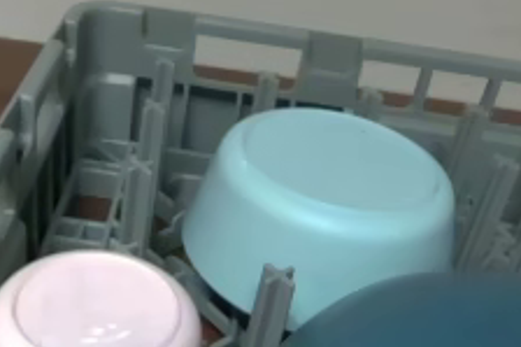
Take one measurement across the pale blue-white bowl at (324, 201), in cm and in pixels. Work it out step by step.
True size ~ 11.0 cm
Opposite edges: (188, 256), (433, 159)
Size in the image = sqrt((433 - 188)**2 + (256 - 159)**2) = 264 px
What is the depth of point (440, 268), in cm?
29.4
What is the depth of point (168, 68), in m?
0.436
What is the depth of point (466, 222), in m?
0.426
